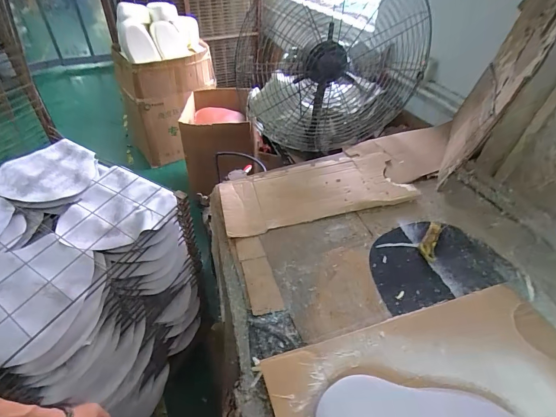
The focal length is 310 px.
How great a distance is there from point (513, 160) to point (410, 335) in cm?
61.5

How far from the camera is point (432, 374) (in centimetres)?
67.4

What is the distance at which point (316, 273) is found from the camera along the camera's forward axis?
0.838 meters

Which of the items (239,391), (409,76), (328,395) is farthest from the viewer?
(409,76)

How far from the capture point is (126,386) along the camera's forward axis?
0.919 meters

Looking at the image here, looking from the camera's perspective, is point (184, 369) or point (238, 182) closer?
point (238, 182)

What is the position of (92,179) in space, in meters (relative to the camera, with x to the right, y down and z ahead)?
(-0.599, -0.093, 0.951)

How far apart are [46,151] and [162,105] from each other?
52.00 inches

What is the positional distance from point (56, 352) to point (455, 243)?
103.0cm

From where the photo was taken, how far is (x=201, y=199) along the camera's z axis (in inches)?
58.80

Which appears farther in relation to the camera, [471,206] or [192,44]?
[192,44]

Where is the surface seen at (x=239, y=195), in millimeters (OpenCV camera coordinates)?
(-135, -44, 1059)

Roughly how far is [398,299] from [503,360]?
0.215 metres

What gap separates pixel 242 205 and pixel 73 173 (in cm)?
56.8

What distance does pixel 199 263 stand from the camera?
3.741 feet

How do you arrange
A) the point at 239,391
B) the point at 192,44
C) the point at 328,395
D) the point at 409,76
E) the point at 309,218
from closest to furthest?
the point at 328,395
the point at 239,391
the point at 309,218
the point at 409,76
the point at 192,44

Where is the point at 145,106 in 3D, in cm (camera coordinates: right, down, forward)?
(-92.1, -70.6, 208.5)

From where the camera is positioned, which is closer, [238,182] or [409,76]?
[238,182]

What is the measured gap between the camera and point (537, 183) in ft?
3.097

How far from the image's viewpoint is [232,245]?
2.990 feet

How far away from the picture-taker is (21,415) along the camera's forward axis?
0.416 metres

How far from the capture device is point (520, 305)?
78.1cm

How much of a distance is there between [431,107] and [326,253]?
1.169 meters
